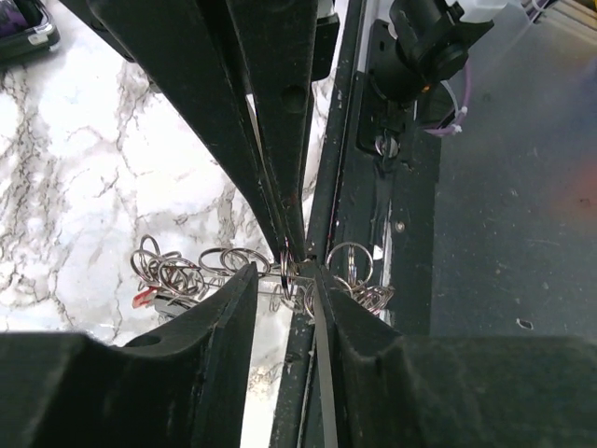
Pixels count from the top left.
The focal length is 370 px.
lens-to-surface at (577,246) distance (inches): 19.6
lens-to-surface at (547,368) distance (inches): 1.2
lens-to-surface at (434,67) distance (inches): 14.0
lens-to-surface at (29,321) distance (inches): 11.1
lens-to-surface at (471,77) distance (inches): 20.5
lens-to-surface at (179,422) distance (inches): 2.4
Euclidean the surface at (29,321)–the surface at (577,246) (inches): 24.9
